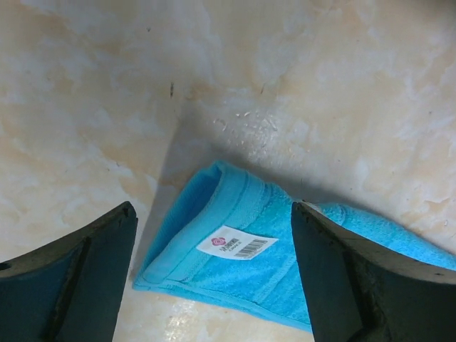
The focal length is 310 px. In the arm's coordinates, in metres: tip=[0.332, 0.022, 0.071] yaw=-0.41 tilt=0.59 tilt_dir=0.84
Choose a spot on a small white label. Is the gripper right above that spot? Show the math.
Small white label: at (229, 244)
Going straight down, the gripper lands at: (201, 187)
Gap right in the image ~ 0.018 m
Gap up in the image ~ -0.038 m
Image right, in the arm's axes = (cos(yaw), sin(yaw)) = (cos(-0.41), sin(-0.41)) = (0.917, -0.399)
Image up, in the arm's axes = (-sin(yaw), cos(yaw)) = (0.399, 0.917)
Move = gap right * image right + gap up * image up = 0.018 * (0.917, -0.399) + (-0.038) * (0.399, 0.917) = (0.001, -0.042) m
New position = tip + move = (0.332, 0.022) + (0.001, -0.042) = (0.333, -0.020) m
Length of the move = sqrt(0.001**2 + (-0.042)**2) = 0.042 m
Lined up (within 0.02 m)? 0.042 >= 0.02, so no
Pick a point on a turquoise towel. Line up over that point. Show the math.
Turquoise towel: at (244, 281)
Going straight down, the gripper lands at: (201, 187)
Gap right in the image ~ 0.037 m
Gap up in the image ~ -0.088 m
Image right, in the arm's axes = (cos(yaw), sin(yaw)) = (cos(-0.41), sin(-0.41)) = (0.917, -0.399)
Image up, in the arm's axes = (-sin(yaw), cos(yaw)) = (0.399, 0.917)
Move = gap right * image right + gap up * image up = 0.037 * (0.917, -0.399) + (-0.088) * (0.399, 0.917) = (-0.001, -0.095) m
New position = tip + move = (0.332, 0.022) + (-0.001, -0.095) = (0.331, -0.073) m
Length of the move = sqrt((-0.001)**2 + (-0.095)**2) = 0.095 m
Lined up to begin with (within 0.02 m)? 0.095 >= 0.02, so no
